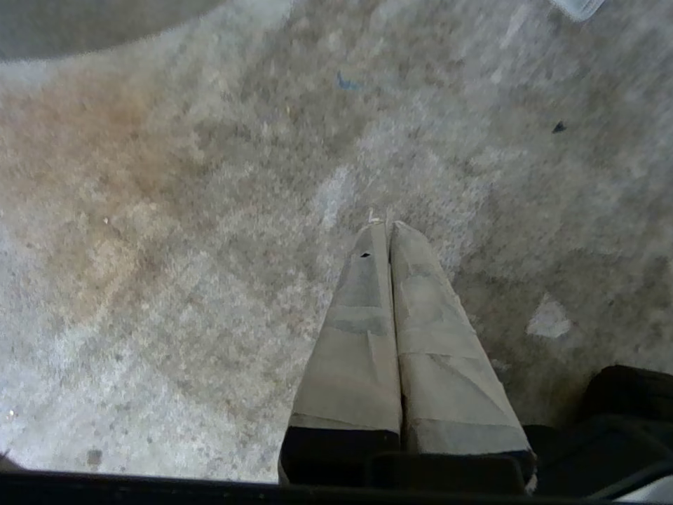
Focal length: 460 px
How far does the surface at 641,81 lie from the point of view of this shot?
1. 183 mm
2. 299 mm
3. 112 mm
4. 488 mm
4.
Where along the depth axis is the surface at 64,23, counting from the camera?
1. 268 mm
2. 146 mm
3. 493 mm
3.
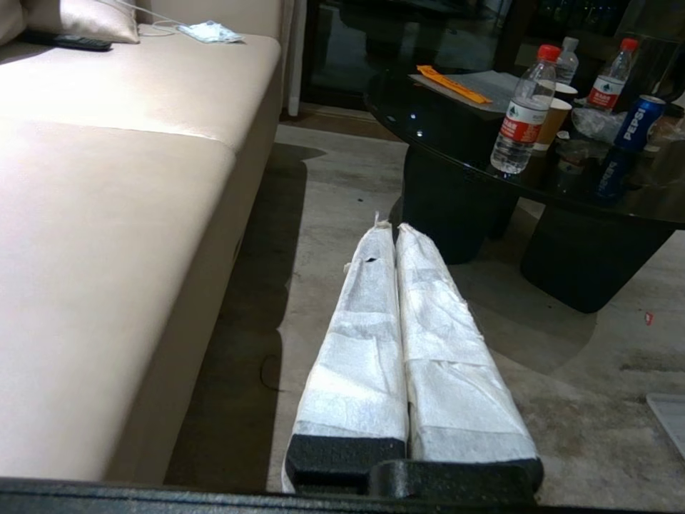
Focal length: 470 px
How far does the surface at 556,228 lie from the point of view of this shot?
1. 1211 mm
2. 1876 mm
1.
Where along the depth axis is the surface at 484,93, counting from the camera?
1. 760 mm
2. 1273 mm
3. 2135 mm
2.
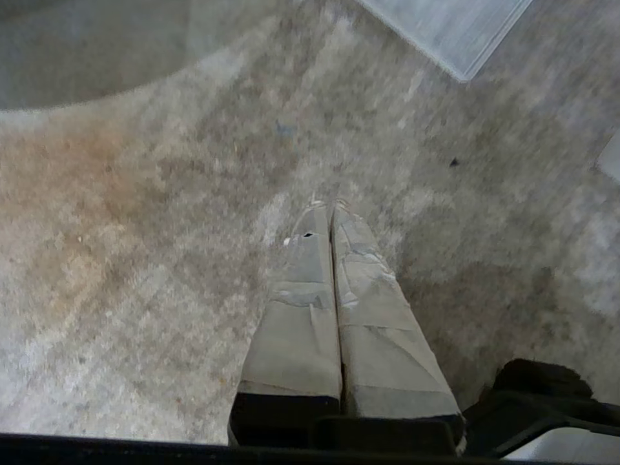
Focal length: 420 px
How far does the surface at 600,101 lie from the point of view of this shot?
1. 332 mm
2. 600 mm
2.
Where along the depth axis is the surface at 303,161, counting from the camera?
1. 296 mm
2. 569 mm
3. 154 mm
2.
